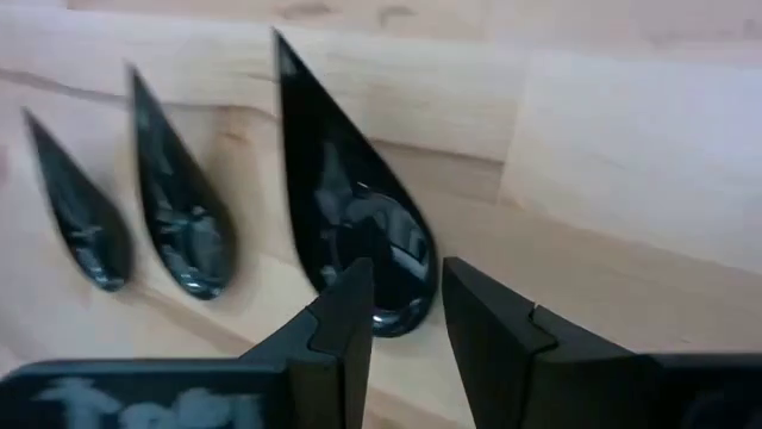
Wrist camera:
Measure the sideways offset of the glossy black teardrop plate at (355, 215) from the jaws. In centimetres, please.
left by 2 cm
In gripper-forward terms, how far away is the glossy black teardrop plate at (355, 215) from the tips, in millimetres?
approximately 17 mm
